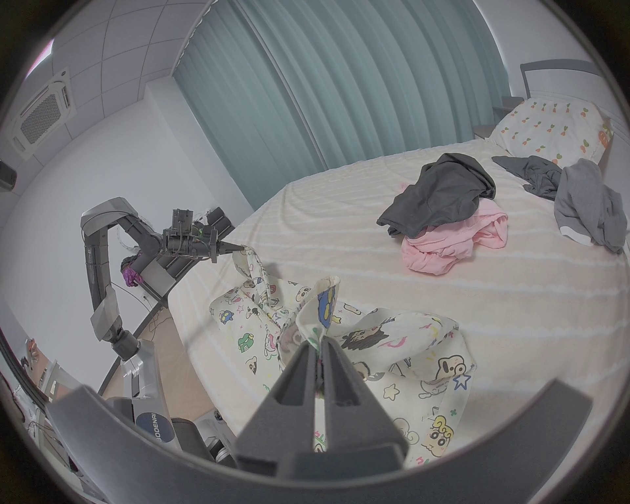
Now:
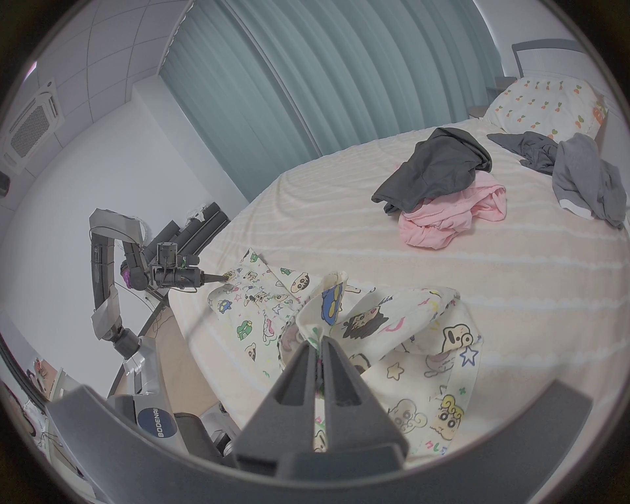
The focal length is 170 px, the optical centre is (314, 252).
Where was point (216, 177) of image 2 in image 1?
[222, 183]
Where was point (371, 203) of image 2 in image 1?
[376, 225]
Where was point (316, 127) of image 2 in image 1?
[323, 140]
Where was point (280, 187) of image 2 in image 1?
[286, 198]
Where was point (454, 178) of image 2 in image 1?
[458, 208]
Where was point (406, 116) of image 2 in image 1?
[412, 134]
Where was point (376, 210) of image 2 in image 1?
[380, 231]
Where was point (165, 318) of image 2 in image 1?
[162, 318]
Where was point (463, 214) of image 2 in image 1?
[465, 242]
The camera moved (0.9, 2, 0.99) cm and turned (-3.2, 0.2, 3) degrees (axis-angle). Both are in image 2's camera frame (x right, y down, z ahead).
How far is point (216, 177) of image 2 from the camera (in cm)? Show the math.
In image 1: (222, 183)
Lens distortion: too large to triangulate
Depth by eye ≈ 226.8 cm
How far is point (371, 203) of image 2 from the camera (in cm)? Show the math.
In image 1: (376, 225)
Lens distortion: small
With the camera's turn undone = (376, 225) rotated by (3.2, -0.2, -3) degrees = (374, 212)
Disparity in y = 212 - 203 = 9 px, too small to triangulate
Depth by eye ≈ 46.1 cm
